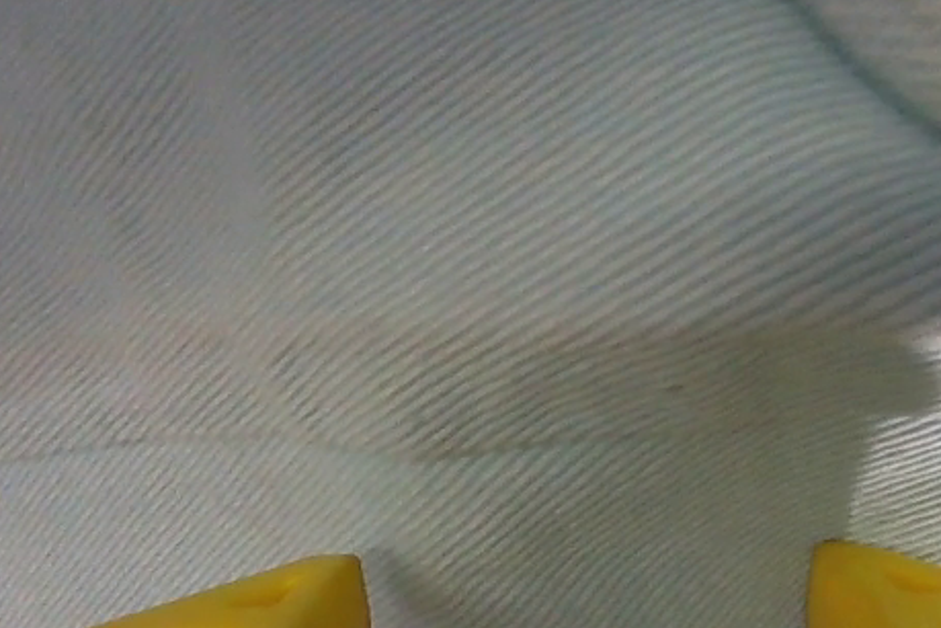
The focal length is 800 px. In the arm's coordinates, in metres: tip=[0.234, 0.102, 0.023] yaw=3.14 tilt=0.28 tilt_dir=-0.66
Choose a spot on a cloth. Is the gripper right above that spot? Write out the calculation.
Cloth: pixel (478, 249)
Spot straight below the gripper: (602, 545)
Gap right in the picture ≈ -0.012 m
Gap up in the picture ≈ 0.040 m
Picture right, in the arm's axes = (cos(yaw), sin(yaw)) = (cos(3.14), sin(3.14)) = (-1.000, 0.002)
Picture up, in the arm's axes = (-sin(yaw), cos(yaw)) = (-0.002, -1.000)
Move = gap right × picture right + gap up × picture up = -0.012 × (-1.000, 0.002) + 0.040 × (-0.002, -1.000) = (0.012, -0.040) m
Goal = tip + move = (0.234, 0.102) + (0.012, -0.040) = (0.246, 0.062) m
Length of the move = √(0.012² + (-0.040)²) = 0.042 m
Lined up (within 0.02 m)? 0.042 ≥ 0.02, so no
